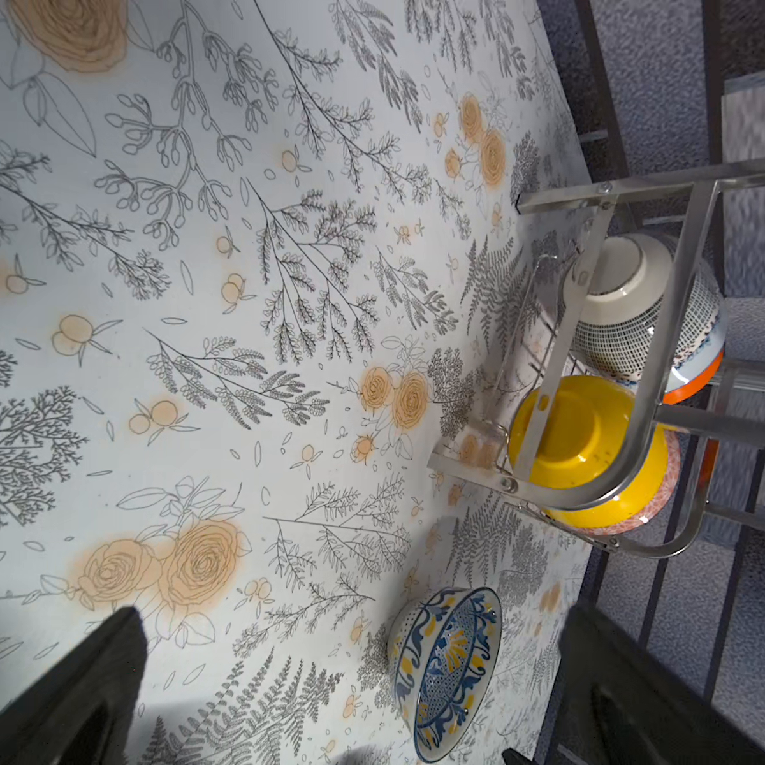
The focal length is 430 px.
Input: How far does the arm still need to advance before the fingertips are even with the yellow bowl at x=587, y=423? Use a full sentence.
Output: Ignoring sideways offset, the yellow bowl at x=587, y=423 is ahead of the fingertips along the gripper's pointing direction by 7 in.
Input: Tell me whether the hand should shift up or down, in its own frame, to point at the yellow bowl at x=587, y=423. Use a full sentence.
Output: To aim directly at the yellow bowl at x=587, y=423, the end effector must shift, in its own frame, down.
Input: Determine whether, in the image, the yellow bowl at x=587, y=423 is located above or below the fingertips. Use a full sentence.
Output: In the image, the yellow bowl at x=587, y=423 is above the fingertips.
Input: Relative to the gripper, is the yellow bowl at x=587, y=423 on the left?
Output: nope
